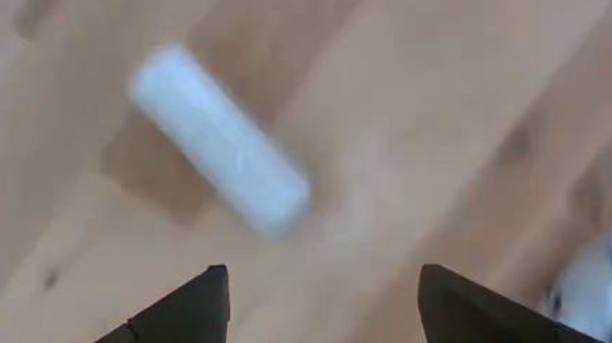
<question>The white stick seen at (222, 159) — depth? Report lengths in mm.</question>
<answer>Around 168mm.</answer>
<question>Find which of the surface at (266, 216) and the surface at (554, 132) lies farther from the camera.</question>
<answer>The surface at (554, 132).</answer>
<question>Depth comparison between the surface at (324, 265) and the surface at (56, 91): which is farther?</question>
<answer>The surface at (324, 265).</answer>
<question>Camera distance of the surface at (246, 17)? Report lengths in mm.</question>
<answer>Around 180mm.</answer>
